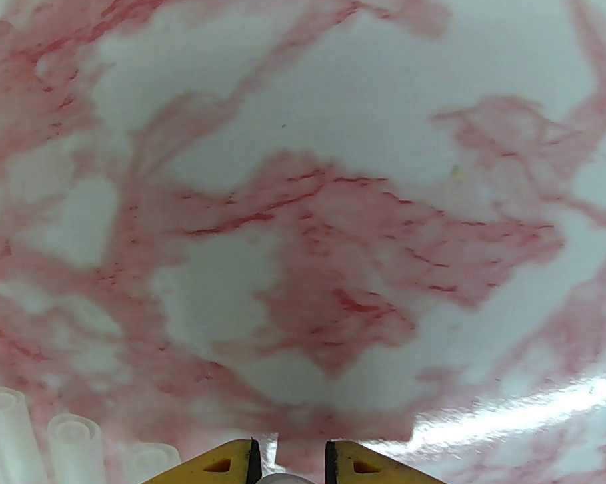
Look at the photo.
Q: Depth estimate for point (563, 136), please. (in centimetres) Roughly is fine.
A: Approx. 8 centimetres.
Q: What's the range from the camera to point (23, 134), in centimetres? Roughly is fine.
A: Approx. 9 centimetres.
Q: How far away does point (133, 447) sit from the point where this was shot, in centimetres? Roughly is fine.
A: Approx. 11 centimetres.
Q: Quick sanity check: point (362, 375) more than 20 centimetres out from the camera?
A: No.
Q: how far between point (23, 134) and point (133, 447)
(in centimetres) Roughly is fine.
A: Approx. 9 centimetres.
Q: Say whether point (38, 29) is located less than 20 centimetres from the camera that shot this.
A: Yes.
